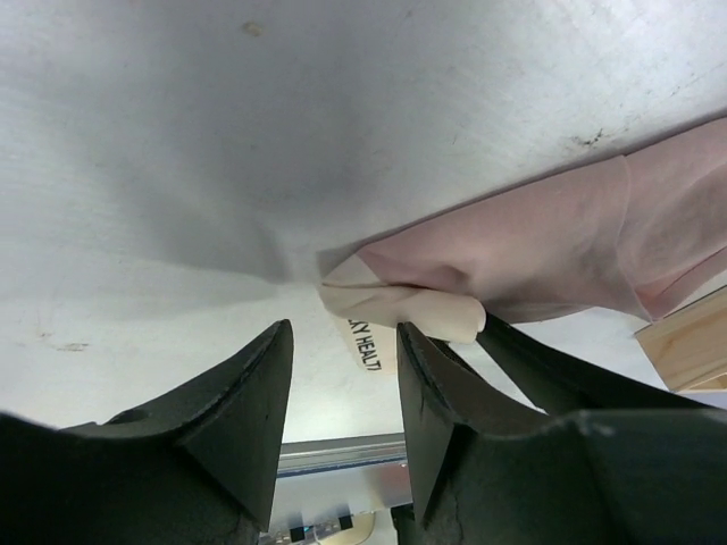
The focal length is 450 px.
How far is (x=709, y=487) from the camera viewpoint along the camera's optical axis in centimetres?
3.0

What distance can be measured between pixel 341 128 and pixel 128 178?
0.052 metres

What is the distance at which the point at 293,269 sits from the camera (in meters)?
0.154

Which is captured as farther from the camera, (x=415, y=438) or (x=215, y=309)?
(x=215, y=309)

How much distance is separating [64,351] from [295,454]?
0.842 feet

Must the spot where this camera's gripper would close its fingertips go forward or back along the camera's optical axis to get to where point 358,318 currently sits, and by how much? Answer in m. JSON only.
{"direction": "forward", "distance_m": 0.023}

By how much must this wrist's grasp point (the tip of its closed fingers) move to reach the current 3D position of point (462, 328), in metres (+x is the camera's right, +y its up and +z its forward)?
(0.046, -0.003, 0.029)

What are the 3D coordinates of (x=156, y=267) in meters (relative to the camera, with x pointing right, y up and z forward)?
(-0.062, 0.003, 0.135)

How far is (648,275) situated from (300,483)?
0.421 meters

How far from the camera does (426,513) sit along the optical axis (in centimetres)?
8.7

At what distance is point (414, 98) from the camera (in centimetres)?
10.8

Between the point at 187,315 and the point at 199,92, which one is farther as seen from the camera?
the point at 187,315

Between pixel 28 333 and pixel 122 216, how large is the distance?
6.5 cm

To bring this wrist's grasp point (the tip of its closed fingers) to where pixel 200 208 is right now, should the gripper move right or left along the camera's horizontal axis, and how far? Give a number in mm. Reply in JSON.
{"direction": "left", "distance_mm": 38}

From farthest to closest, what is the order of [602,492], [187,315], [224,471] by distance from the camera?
[187,315] → [224,471] → [602,492]

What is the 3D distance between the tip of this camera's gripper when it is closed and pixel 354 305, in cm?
1.9

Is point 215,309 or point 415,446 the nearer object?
point 415,446

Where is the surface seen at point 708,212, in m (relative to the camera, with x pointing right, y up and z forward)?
(0.131, 0.024, 0.166)

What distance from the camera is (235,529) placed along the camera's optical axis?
0.277 feet

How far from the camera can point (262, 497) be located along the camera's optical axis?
0.349ft

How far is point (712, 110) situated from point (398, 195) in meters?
0.107

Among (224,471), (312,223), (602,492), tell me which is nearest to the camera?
(602,492)

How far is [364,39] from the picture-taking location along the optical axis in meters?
0.093

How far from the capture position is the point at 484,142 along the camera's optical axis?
12.7cm

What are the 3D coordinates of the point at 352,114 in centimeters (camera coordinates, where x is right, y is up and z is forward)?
(-0.2, 3.9, 10.7)

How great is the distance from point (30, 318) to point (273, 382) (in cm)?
8.5

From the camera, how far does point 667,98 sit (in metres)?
0.132
